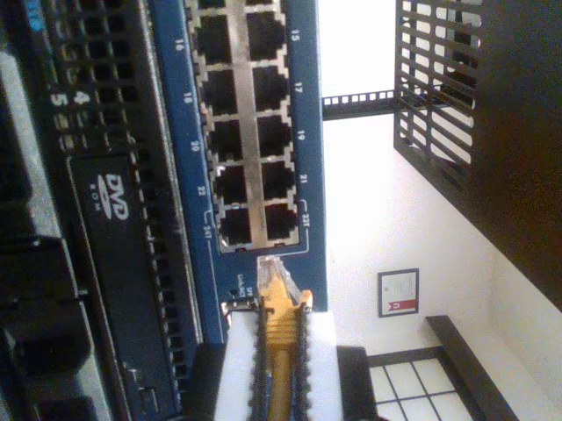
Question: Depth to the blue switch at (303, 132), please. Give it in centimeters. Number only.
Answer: 16

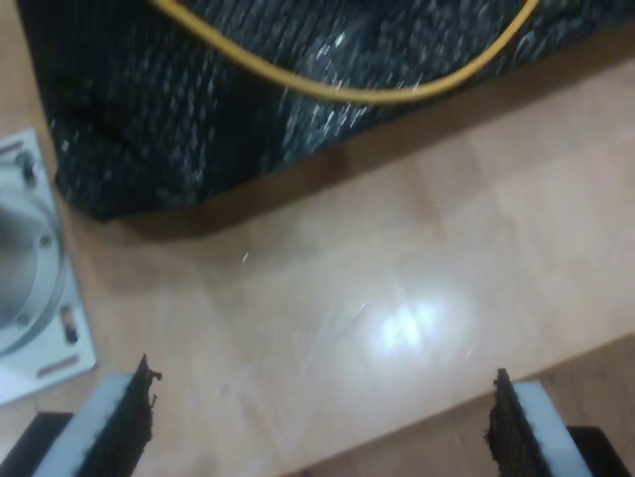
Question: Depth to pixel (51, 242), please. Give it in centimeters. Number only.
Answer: 43

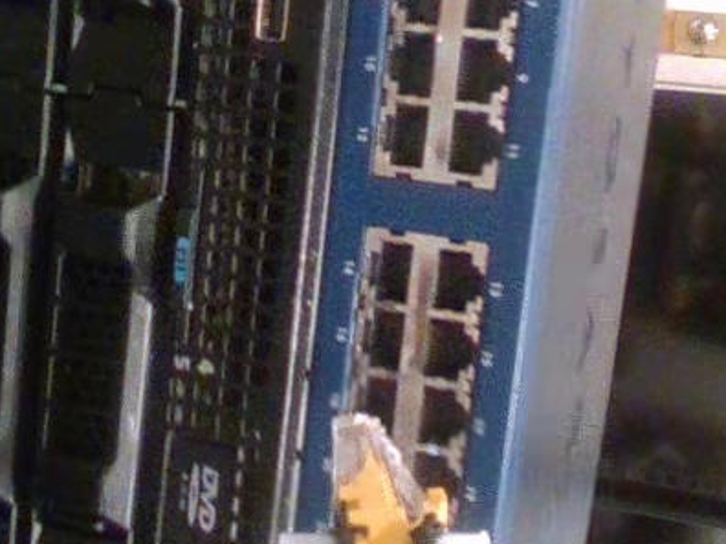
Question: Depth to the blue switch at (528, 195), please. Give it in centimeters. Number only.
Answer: 22

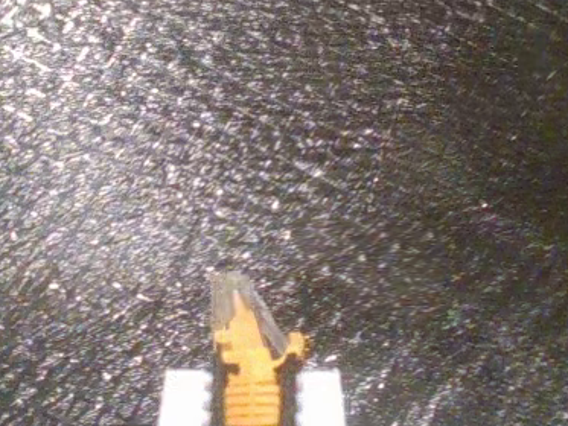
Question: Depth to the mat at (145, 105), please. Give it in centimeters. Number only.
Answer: 31

